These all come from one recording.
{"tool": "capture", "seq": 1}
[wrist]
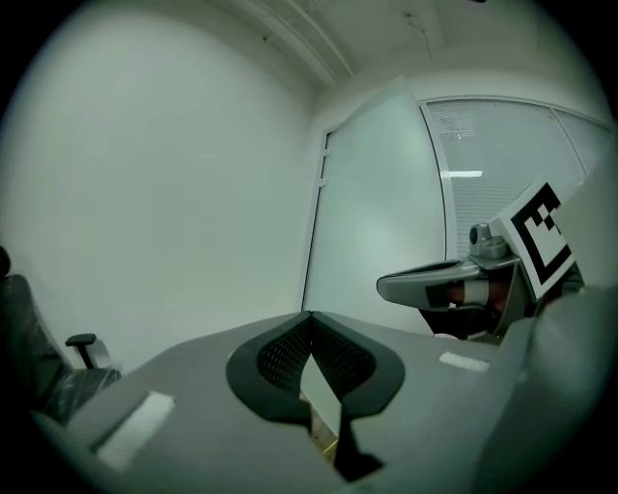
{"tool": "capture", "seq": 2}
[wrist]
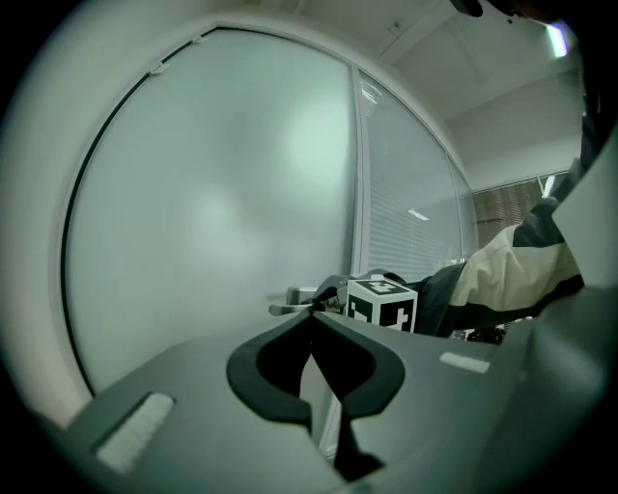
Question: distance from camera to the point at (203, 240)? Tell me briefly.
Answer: The camera depth at the point at (203, 240) is 274 mm.

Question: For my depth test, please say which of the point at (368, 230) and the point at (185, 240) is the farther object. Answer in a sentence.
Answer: In terms of distance to the camera, between the point at (368, 230) and the point at (185, 240) the larger belongs to the point at (368, 230).

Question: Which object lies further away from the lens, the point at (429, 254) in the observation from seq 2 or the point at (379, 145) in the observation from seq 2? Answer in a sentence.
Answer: Out of the point at (429, 254) in the observation from seq 2 and the point at (379, 145) in the observation from seq 2, the one further from the camera is the point at (429, 254) in the observation from seq 2.

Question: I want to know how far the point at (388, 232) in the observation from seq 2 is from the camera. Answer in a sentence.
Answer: The picture puts the point at (388, 232) in the observation from seq 2 at a depth of 485 mm.

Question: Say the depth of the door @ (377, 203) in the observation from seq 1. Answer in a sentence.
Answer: From the lens, the door @ (377, 203) in the observation from seq 1 is about 841 mm away.

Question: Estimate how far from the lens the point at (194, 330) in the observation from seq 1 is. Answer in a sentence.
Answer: From the lens, the point at (194, 330) in the observation from seq 1 is about 589 mm away.

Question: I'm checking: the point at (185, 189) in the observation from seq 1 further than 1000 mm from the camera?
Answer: no

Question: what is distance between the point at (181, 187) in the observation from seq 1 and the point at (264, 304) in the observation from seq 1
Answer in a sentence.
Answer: The actual distance between the point at (181, 187) in the observation from seq 1 and the point at (264, 304) in the observation from seq 1 is close to 826 mm.

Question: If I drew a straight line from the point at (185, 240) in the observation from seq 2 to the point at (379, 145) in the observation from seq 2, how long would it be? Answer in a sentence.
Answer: The direct distance between the point at (185, 240) in the observation from seq 2 and the point at (379, 145) in the observation from seq 2 works out to 738 mm.

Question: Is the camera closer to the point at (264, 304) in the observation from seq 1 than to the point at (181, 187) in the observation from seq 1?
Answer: no

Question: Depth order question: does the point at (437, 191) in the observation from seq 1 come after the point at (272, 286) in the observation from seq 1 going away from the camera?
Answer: no

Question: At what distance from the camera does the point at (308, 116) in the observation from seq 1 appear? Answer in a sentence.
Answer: Judging by eye, the point at (308, 116) in the observation from seq 1 is 1235 mm from the camera.

